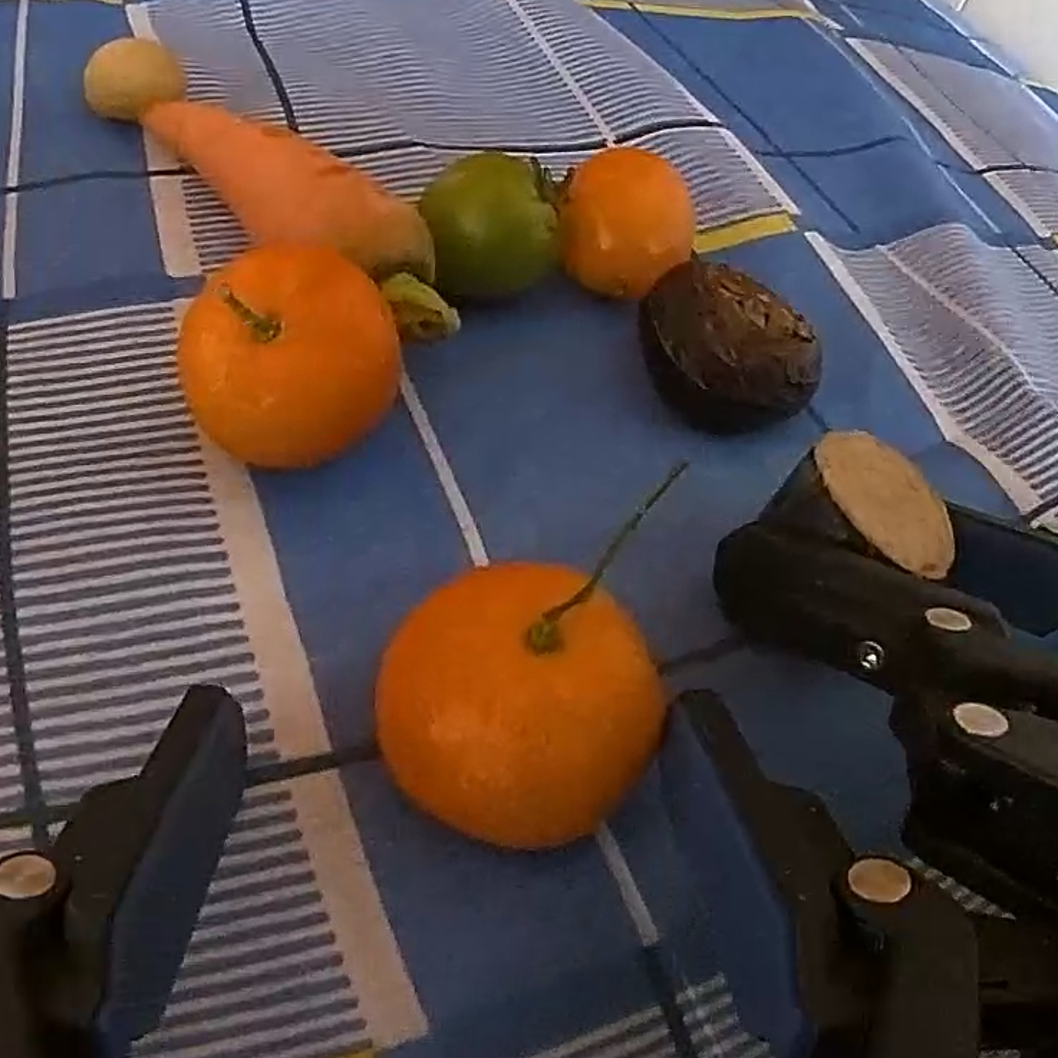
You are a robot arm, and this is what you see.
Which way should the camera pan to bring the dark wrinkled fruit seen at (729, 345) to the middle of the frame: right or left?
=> right
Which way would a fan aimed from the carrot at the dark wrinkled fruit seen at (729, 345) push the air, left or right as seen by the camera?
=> right
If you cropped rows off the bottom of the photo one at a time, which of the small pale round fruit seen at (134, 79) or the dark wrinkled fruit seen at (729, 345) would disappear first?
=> the dark wrinkled fruit
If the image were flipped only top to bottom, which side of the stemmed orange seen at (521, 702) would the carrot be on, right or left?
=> left
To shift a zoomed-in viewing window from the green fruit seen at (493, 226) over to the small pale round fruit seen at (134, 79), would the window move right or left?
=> left
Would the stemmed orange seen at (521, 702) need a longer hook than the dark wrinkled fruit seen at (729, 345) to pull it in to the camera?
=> no
